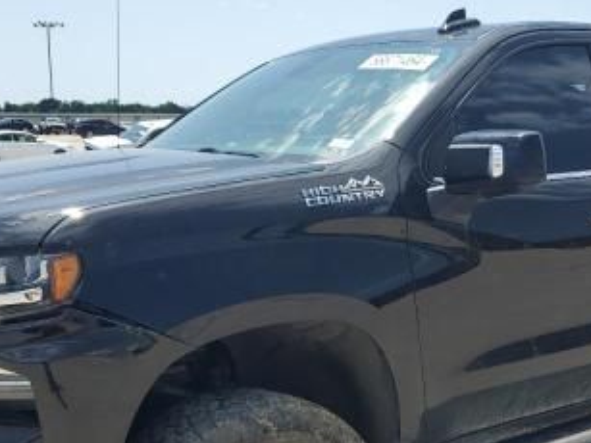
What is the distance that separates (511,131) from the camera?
331 centimetres

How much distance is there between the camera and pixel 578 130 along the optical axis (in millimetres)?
3840

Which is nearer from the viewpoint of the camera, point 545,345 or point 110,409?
point 110,409

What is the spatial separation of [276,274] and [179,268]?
296 millimetres

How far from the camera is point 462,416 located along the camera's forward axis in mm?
3419

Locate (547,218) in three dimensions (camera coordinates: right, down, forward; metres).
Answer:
(0.89, -0.01, 3.56)

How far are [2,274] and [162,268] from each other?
1.30 feet

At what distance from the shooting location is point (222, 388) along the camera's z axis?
10.2 feet

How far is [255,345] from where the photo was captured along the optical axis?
3186 mm

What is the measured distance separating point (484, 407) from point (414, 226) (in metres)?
0.73

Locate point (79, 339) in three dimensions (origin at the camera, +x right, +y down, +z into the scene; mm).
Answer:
(-538, 297, 2587)

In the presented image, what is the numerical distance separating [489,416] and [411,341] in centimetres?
54

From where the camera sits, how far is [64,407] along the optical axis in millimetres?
2568

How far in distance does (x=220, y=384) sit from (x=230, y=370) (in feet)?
0.17

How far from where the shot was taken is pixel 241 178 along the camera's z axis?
3.06 meters

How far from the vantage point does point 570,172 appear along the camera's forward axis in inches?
147

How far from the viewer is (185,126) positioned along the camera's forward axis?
433 centimetres

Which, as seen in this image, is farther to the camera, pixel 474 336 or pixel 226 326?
pixel 474 336

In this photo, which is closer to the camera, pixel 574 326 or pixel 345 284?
pixel 345 284

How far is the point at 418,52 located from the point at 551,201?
74 centimetres

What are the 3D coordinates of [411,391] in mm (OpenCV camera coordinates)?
(369, 544, 3228)
